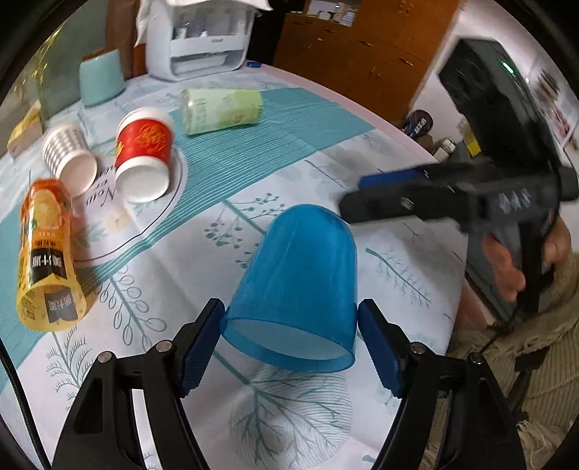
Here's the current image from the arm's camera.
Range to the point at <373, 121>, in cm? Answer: 45 cm
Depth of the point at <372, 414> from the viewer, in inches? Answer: 5 in
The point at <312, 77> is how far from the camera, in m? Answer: 1.58 m
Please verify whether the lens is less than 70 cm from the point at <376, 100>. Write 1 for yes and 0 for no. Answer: 0
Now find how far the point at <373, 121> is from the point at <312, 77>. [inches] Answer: 66 in
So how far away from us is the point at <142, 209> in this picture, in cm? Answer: 18 cm
